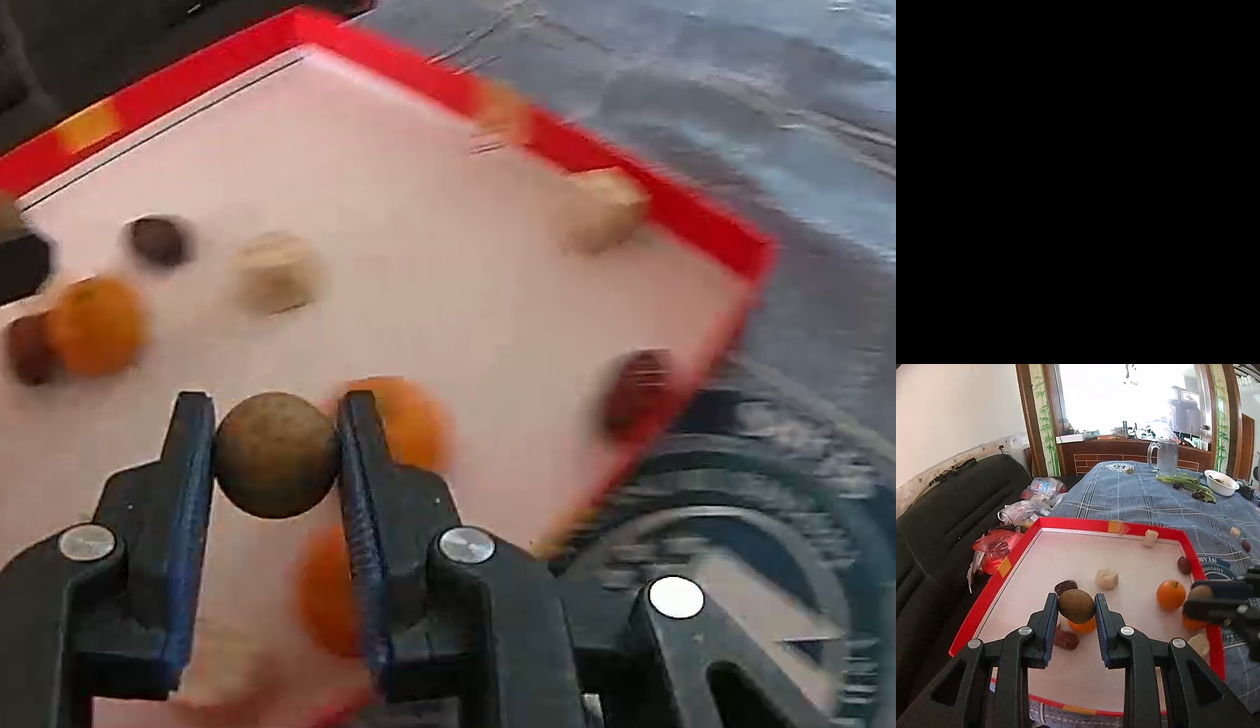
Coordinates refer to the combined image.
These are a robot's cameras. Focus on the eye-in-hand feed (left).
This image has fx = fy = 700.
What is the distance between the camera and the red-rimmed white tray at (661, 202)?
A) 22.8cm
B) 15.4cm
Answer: A
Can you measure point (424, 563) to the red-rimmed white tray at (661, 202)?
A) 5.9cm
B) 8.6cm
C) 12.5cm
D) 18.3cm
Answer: D
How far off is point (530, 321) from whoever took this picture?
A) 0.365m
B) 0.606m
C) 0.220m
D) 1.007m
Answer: C
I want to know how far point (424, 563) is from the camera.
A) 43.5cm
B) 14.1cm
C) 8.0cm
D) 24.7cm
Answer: C
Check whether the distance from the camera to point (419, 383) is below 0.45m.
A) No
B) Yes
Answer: B
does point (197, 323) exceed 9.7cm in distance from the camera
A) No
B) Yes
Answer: B
